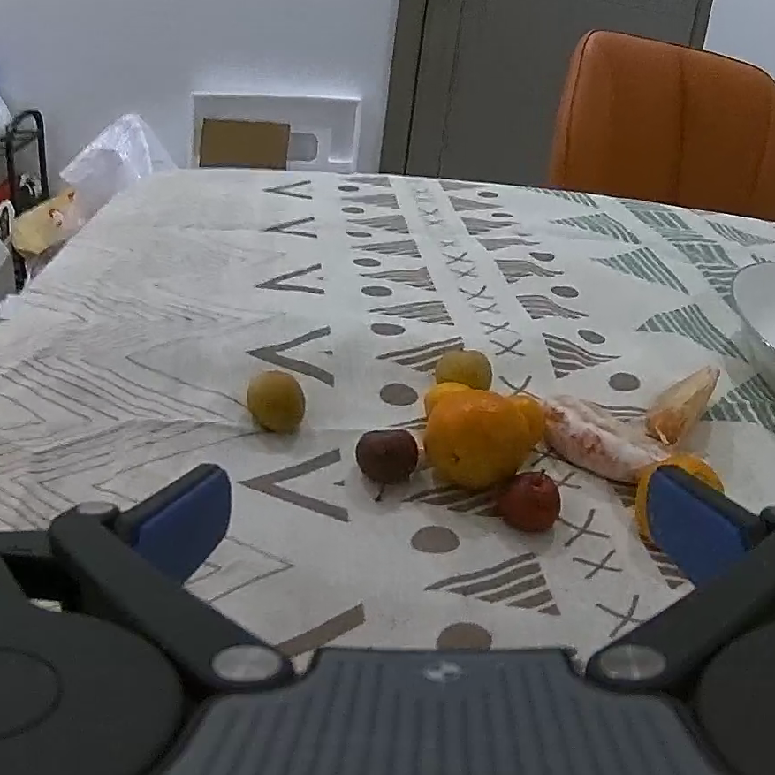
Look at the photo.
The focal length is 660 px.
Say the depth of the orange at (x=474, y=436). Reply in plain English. The orange at (x=474, y=436) has a depth from the camera of 0.26 m.
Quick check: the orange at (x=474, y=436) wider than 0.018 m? Yep
